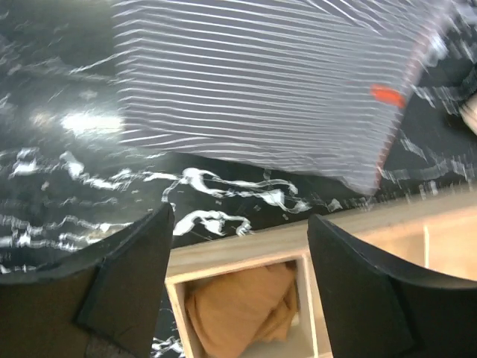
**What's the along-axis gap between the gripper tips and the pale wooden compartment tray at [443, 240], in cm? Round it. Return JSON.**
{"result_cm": 7}

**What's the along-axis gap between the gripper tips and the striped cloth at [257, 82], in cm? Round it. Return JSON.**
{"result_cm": 14}

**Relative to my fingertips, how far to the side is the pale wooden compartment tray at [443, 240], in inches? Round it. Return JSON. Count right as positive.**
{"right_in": 9}

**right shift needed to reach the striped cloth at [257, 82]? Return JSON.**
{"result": true}

